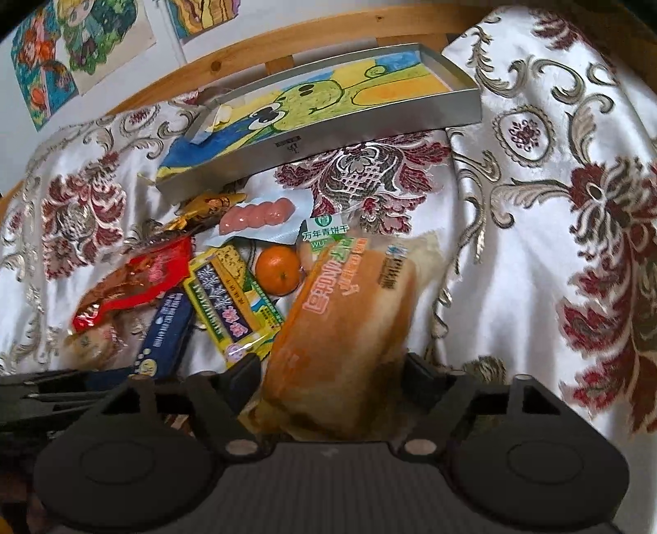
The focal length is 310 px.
1. what depth is the wooden rail @ (287, 37) at
Don't guess: give N/A if it isn't shown.
37.0 cm
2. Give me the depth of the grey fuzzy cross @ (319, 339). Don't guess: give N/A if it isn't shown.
N/A
3. does the spot at pixel (426, 118) sit further than 10 cm away from the lens
Answer yes or no.
yes
4. Any orange wrapper in view? Answer yes or no.
yes
